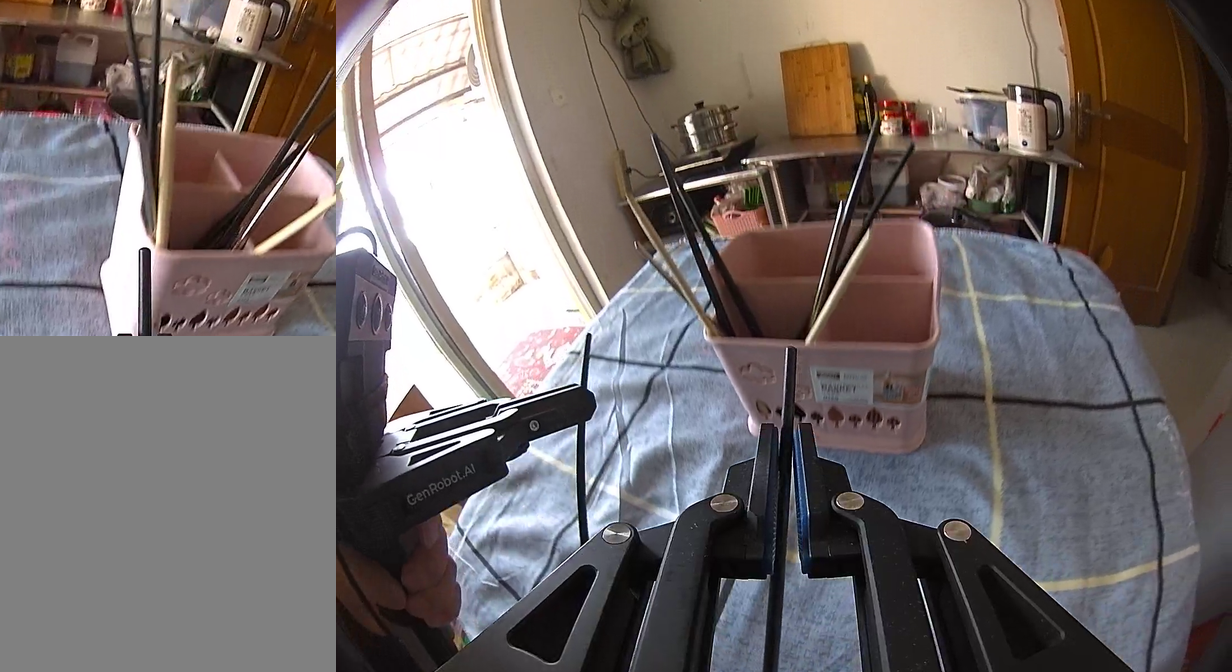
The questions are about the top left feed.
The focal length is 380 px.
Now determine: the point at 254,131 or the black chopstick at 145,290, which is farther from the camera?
The point at 254,131
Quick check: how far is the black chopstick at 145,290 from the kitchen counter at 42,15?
120.9 cm
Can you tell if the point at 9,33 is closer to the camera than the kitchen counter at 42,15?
No
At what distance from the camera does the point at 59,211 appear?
35.9 cm
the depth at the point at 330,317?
33.3 cm
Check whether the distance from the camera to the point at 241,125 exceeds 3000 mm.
No
